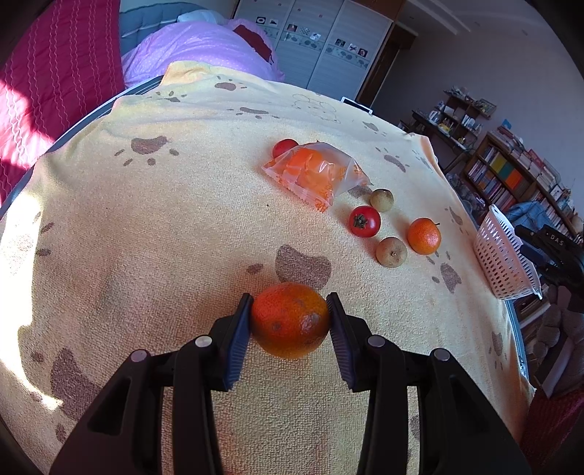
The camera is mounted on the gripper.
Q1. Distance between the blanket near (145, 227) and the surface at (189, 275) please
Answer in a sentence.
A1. The surface at (189, 275) lies at a distance from the blanket near (145, 227) of about 5.1 cm.

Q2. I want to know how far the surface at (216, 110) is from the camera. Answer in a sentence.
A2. From where the picture was taken, the surface at (216, 110) is about 25.3 cm away.

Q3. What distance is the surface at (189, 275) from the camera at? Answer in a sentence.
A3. Seen from the camera, the surface at (189, 275) lies at a depth of 12.5 cm.

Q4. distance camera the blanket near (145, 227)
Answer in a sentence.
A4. From the lens, the blanket near (145, 227) is about 13.3 cm away.

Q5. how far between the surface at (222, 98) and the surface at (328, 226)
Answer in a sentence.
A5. The straight-line distance between the surface at (222, 98) and the surface at (328, 226) is 28.2 cm.

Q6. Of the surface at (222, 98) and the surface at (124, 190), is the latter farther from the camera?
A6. no

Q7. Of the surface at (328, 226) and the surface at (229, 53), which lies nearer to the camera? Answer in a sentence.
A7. Between the surface at (328, 226) and the surface at (229, 53), the one closer to the camera is the surface at (328, 226).

